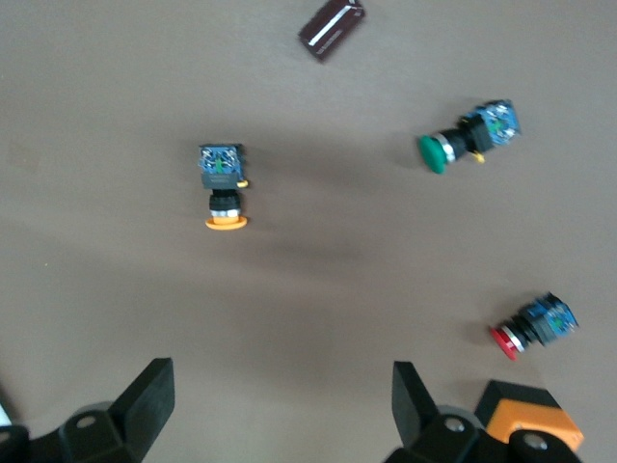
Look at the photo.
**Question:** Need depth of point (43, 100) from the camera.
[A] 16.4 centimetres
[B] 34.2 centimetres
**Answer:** [B] 34.2 centimetres

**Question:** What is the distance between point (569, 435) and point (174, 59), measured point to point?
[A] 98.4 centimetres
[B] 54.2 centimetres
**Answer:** [B] 54.2 centimetres

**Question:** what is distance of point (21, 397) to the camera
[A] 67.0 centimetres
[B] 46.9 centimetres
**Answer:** [B] 46.9 centimetres

